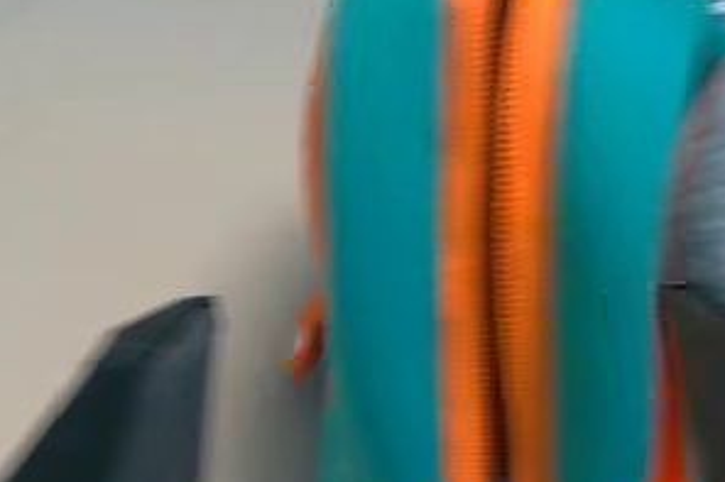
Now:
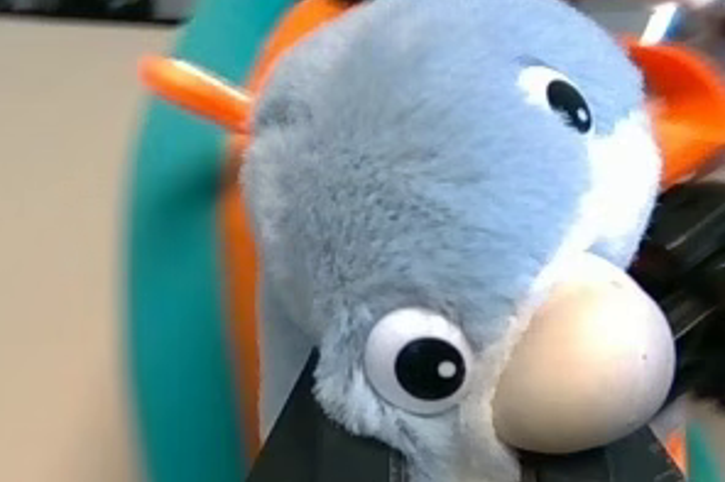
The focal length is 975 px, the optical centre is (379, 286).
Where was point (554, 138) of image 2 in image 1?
moved
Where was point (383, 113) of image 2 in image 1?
moved
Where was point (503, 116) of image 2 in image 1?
moved
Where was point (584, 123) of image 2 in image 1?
moved
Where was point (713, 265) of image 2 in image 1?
out of view
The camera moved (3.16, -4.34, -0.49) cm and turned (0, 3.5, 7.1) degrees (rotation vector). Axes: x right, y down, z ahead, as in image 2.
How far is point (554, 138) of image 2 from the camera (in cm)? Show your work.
In image 1: it moved, so can't triangulate
Depth by eye ≈ 9.7 cm
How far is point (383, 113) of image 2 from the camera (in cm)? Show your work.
In image 1: it moved, so can't triangulate
Depth by eye ≈ 9.9 cm
